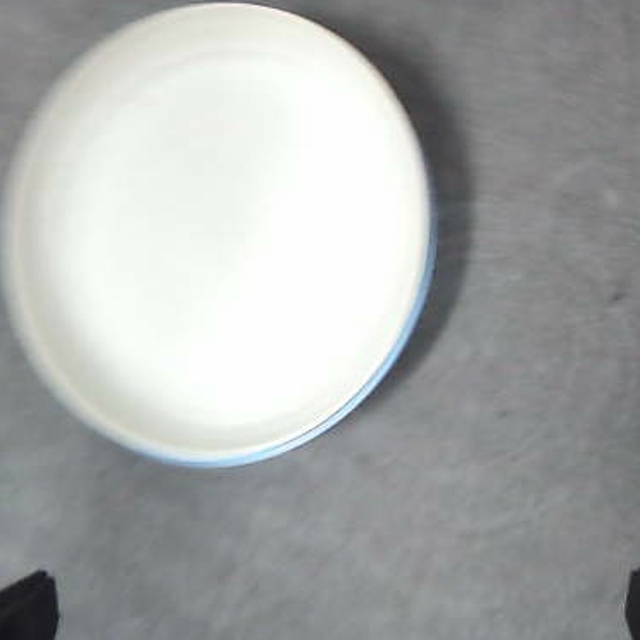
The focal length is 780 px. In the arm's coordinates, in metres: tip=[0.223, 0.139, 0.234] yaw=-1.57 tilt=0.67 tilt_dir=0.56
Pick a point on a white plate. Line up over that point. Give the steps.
White plate: at (216, 223)
Where the gripper would land: (541, 571)
Error right in the picture ≈ -0.145 m
Error up in the picture ≈ 0.162 m
Picture right, in the arm's axes = (cos(yaw), sin(yaw)) = (cos(-1.57), sin(-1.57)) = (0.001, -1.000)
Picture up, in the arm's axes = (-sin(yaw), cos(yaw)) = (1.000, 0.001)
Move = error right × picture right + error up × picture up = -0.145 × (0.001, -1.000) + 0.162 × (1.000, 0.001) = (0.162, 0.145) m
Target = tip + move = (0.223, 0.139) + (0.162, 0.145) = (0.385, 0.284) m
Distance to move = √(0.162² + 0.145²) = 0.217 m
Already lined up (within 0.02 m)? 0.217 ≥ 0.02, so no
